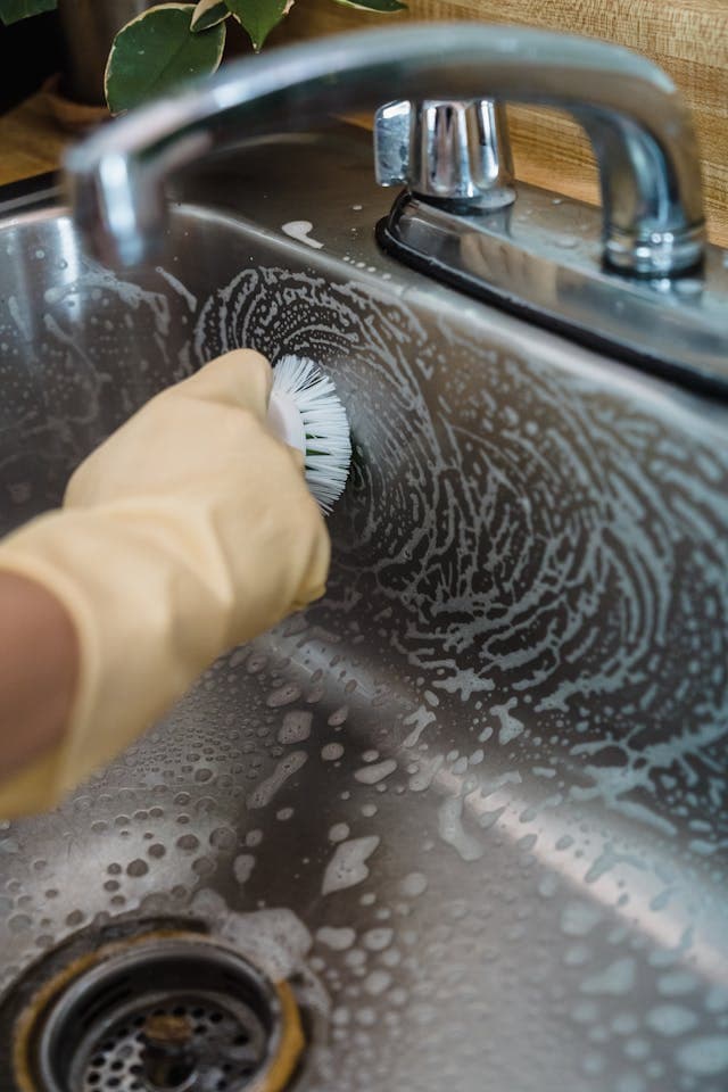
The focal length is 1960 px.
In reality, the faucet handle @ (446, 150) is 6 centimeters wide.
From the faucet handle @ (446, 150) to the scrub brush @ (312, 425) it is 12 centimeters.
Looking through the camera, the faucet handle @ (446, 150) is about 77 centimeters away.
